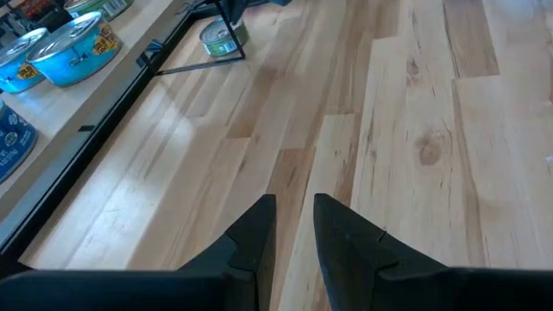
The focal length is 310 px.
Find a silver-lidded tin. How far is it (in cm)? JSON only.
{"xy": [79, 48], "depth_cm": 29.0}
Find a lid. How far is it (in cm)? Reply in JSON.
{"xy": [19, 47], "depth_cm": 35.1}
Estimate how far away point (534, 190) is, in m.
0.231
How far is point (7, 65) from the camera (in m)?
0.329
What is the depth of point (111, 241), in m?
0.357
